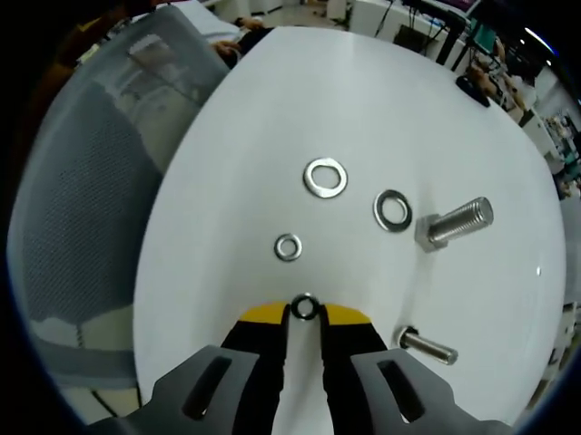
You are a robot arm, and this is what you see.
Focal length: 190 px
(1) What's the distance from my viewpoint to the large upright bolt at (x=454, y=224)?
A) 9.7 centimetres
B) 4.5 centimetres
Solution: A)
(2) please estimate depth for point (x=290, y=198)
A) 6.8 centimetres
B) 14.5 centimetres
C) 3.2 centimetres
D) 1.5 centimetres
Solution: B)
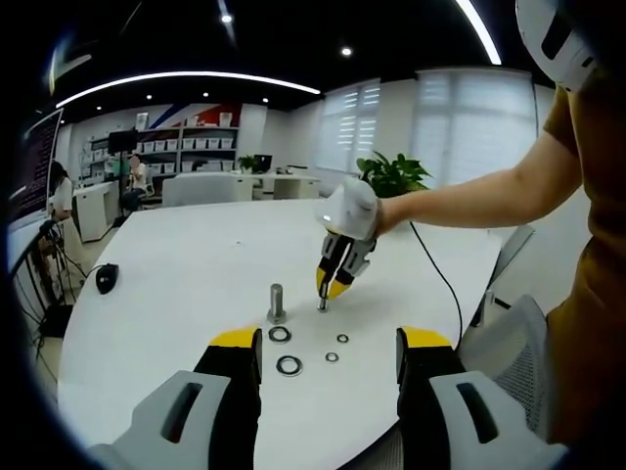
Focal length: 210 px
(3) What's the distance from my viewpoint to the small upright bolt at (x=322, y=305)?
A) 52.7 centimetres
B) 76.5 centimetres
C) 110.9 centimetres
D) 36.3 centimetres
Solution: D)
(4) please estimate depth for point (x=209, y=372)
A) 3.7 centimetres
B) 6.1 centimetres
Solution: B)
